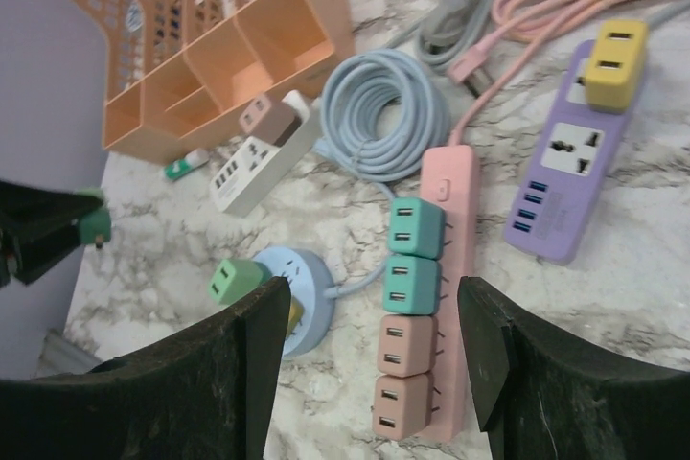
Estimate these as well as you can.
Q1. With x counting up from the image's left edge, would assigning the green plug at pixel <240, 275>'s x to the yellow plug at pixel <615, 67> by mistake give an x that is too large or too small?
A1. too small

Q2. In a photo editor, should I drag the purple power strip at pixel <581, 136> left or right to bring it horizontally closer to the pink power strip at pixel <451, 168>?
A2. left

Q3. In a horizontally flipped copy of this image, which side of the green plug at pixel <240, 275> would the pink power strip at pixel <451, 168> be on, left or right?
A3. left

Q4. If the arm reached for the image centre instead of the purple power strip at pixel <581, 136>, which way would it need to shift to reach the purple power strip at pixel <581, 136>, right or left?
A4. right

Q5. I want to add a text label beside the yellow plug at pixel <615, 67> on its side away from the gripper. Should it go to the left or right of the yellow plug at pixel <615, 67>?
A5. right

